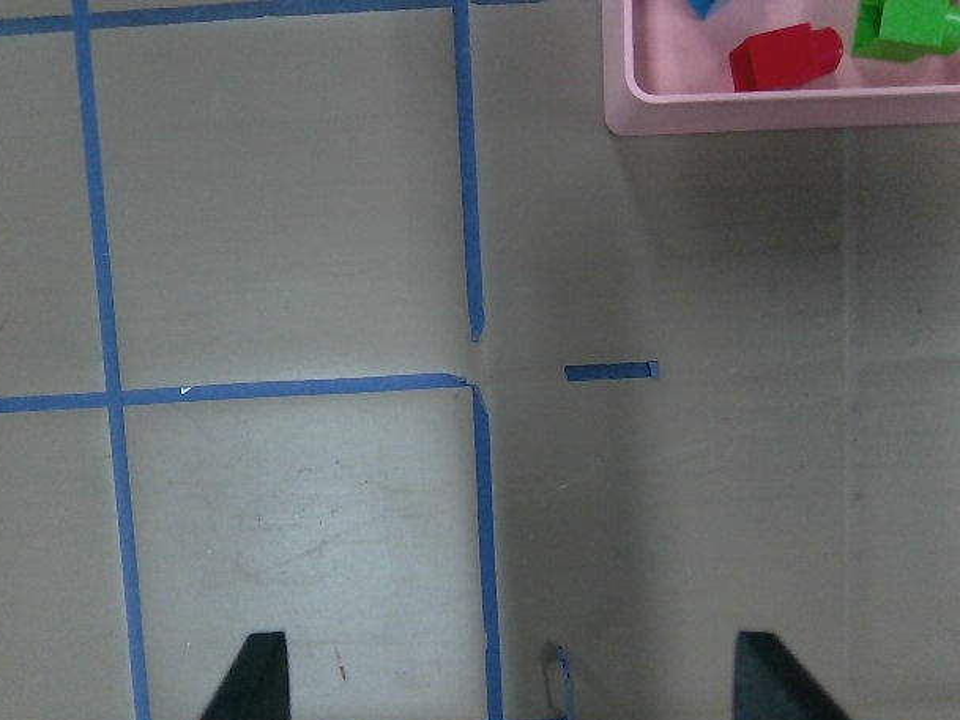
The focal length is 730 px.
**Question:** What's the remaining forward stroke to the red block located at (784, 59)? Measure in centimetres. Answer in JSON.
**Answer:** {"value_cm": 29.3}

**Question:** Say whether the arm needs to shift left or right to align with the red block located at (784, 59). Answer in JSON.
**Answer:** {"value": "right"}

